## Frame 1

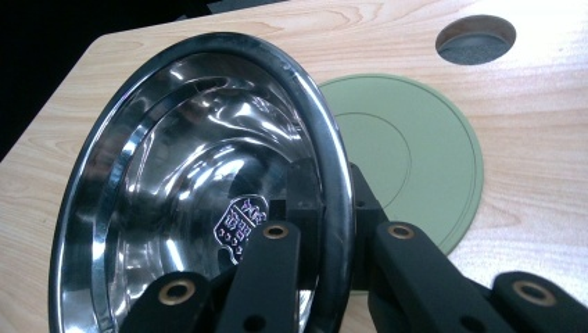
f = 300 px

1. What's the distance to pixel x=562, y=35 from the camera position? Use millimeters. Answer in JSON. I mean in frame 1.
{"answer_mm": 192}
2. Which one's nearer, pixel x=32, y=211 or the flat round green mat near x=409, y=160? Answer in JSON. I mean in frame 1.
{"answer": "flat round green mat near x=409, y=160"}
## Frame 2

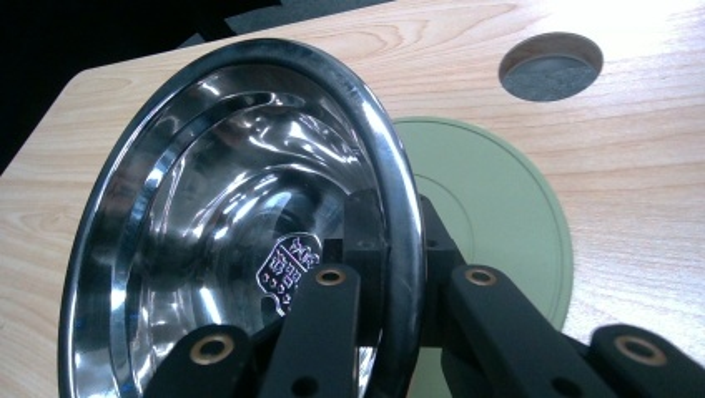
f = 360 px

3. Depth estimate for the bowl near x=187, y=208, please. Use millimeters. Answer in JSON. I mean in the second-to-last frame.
{"answer_mm": 177}
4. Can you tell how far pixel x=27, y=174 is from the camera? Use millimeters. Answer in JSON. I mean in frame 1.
{"answer_mm": 369}
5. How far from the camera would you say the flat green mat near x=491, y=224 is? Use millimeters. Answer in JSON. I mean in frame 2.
{"answer_mm": 164}
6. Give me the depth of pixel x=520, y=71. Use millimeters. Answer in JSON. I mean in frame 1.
{"answer_mm": 191}
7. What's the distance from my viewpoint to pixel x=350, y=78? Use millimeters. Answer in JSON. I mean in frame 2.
{"answer_mm": 94}
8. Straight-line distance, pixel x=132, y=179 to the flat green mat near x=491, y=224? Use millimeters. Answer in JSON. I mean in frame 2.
{"answer_mm": 166}
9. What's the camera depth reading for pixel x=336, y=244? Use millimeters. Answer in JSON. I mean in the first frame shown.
{"answer_mm": 76}
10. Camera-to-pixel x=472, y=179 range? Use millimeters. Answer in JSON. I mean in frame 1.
{"answer_mm": 168}
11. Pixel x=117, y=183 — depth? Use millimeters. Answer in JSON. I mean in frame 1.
{"answer_mm": 171}
